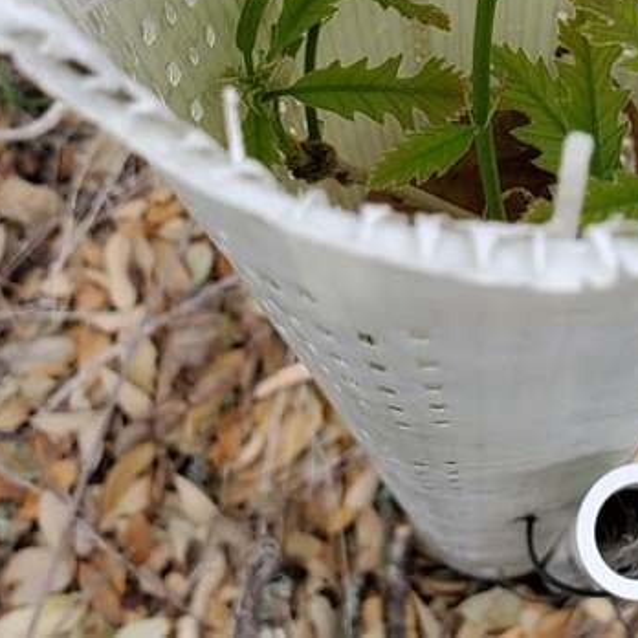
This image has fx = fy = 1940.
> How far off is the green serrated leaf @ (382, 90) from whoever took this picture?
17.6 in
